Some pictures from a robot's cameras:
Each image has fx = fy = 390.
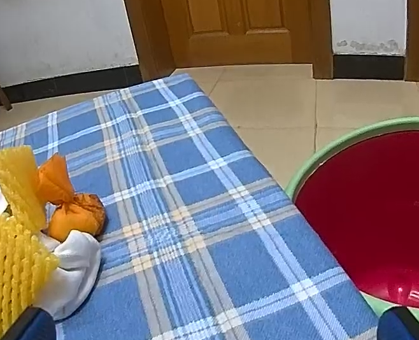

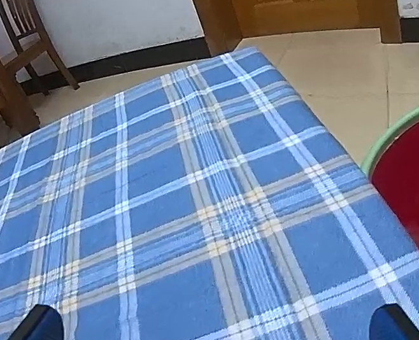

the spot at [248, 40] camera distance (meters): 2.11
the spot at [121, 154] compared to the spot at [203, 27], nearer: spot at [121, 154]
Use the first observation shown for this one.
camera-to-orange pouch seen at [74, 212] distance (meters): 0.27
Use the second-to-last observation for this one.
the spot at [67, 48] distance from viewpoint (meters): 2.06
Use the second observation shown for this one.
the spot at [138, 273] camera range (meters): 0.26
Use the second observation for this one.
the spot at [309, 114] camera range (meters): 0.35
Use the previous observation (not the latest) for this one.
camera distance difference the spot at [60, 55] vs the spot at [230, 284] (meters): 1.86
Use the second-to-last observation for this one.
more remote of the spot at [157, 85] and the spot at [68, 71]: spot at [68, 71]
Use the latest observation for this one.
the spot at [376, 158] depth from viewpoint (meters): 0.33
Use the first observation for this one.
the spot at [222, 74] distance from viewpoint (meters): 2.04
